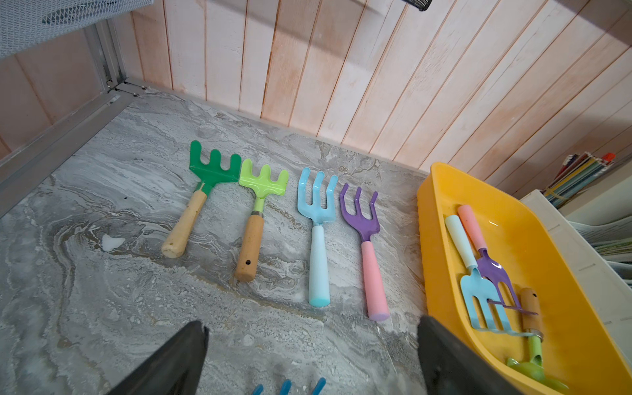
From the camera's viewpoint, the closer of the point at (235, 357) and the point at (387, 123) is the point at (235, 357).
The estimated distance from the point at (296, 216) to the point at (387, 123) is 32 centimeters.
The camera is separated from the point at (298, 101) by 48 centimeters.
